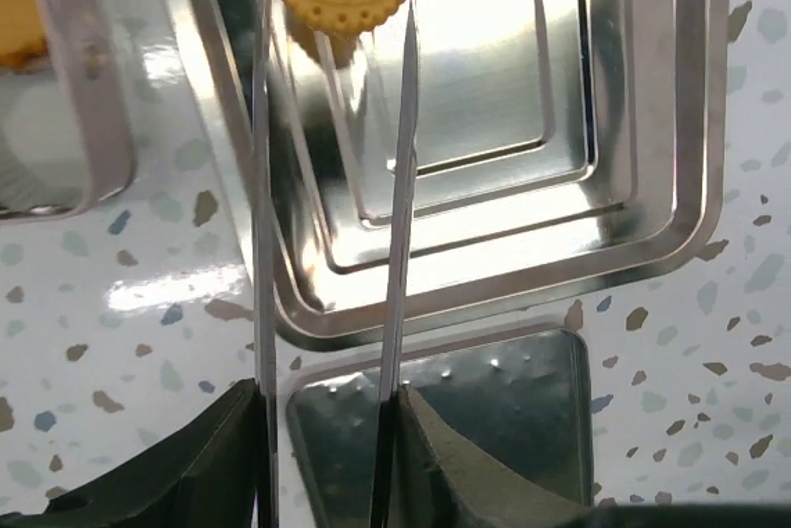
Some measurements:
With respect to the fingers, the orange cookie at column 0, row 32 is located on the left.
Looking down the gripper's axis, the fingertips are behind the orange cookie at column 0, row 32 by 15 cm.
